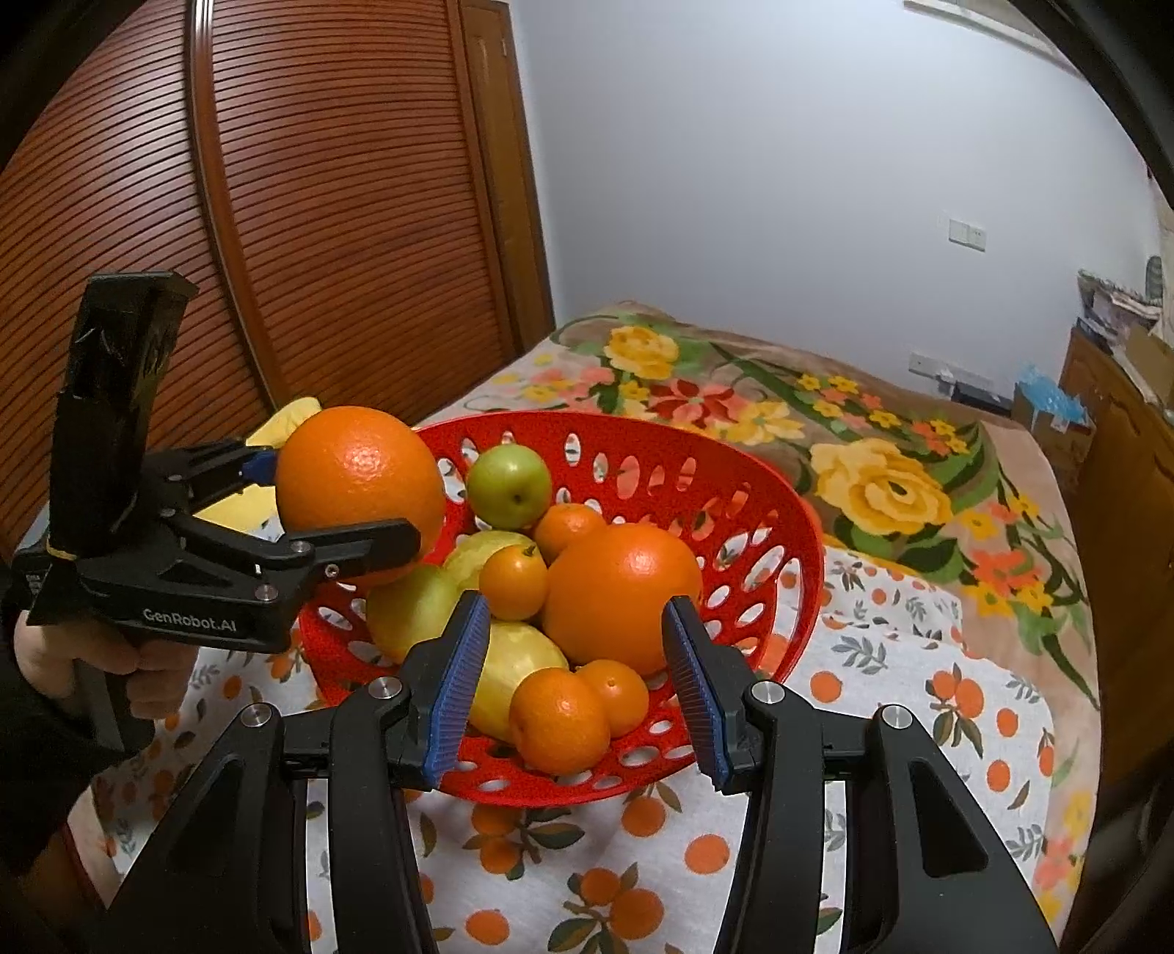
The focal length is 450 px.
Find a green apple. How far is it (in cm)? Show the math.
Location: (507, 485)
Opposite edges: (466, 486), (552, 486)
Span in the image = 552 - 466 = 86 px
Actual span ~ 5.0 cm
Depth = focal length * actual span / span in the image = 450 * 5.0 / 86 = 26.2 cm
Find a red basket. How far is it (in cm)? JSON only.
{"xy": [743, 521], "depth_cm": 22.4}
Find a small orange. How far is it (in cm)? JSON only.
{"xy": [617, 684], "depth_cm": 17.7}
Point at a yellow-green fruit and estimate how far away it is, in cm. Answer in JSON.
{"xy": [409, 610], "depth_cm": 19.5}
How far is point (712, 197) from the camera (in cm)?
156.1
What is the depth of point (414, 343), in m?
1.012
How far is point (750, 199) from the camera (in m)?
1.482
